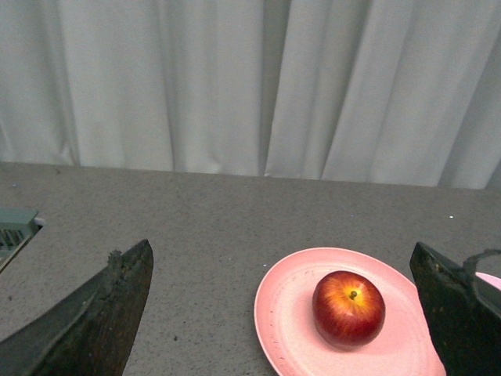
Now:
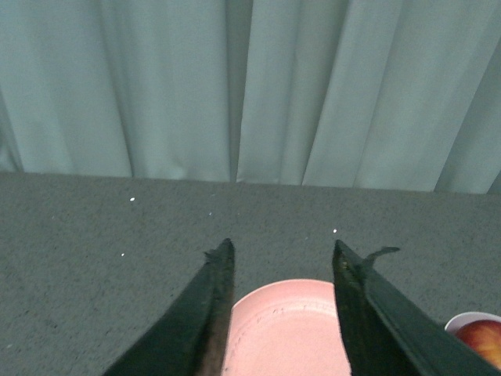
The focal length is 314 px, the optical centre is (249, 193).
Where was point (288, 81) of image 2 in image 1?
[312, 89]
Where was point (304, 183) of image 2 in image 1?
[323, 178]
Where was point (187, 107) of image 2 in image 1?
[226, 110]
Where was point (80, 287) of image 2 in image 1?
hidden
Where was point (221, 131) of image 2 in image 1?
[254, 131]
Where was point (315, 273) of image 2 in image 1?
[338, 246]
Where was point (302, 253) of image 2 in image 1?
[325, 232]
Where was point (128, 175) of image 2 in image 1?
[170, 169]
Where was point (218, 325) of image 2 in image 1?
on the gripper
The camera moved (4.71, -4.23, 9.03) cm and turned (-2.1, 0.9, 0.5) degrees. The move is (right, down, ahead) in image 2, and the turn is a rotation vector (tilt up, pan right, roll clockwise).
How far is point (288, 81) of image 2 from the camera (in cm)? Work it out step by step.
In image 1: (312, 89)
Lens distortion: small
With the camera's turn undone = (312, 89) rotated by (2.1, -0.9, -0.5) degrees = (307, 76)
Parallax in x = 307 − 288 = 19 px
Pixels from centre = 307 − 249 = 58 px
Depth = (focal length × move right − pixels from centre × move ahead) ÷ parallax = (314 × 4.71 − 58 × 9.03) ÷ 19 = (1478.94 − 523.74) ÷ 19 = 955.2 ÷ 19 = 50.3 cm
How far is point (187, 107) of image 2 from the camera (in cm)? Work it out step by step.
In image 1: (226, 110)
Lens distortion: small
With the camera's turn undone = (226, 110) rotated by (2.1, -0.9, -0.5) degrees = (220, 98)
Parallax in x = 220 − 187 = 33 px
Pixels from centre = 220 − 249 = -29 px
Depth = (focal length × move right − pixels from centre × move ahead) ÷ parallax = (314 × 4.71 − (-29) × 9.03) ÷ 33 = (1478.94 − (-261.87)) ÷ 33 = 1740.81 ÷ 33 = 52.8 cm
